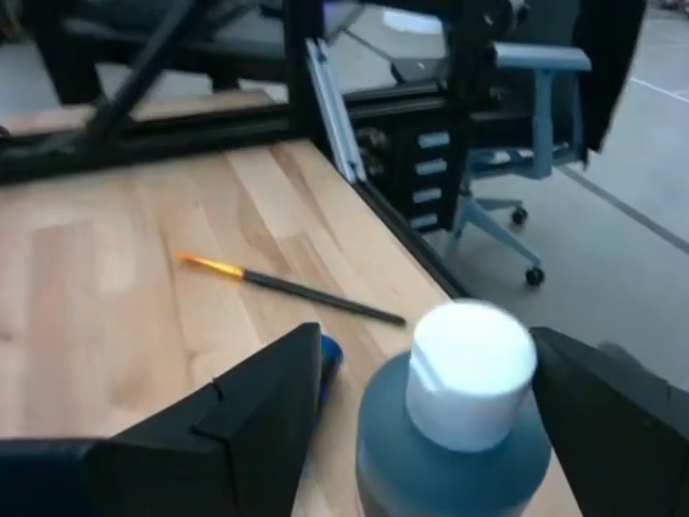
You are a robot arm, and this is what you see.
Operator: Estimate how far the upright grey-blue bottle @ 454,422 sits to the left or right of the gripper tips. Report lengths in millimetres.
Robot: It's 5 millimetres right.
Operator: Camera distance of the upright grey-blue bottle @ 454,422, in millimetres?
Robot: Approximately 98 millimetres.
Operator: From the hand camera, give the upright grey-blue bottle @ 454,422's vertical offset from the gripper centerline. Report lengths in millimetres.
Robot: 10 millimetres down in the tool frame.
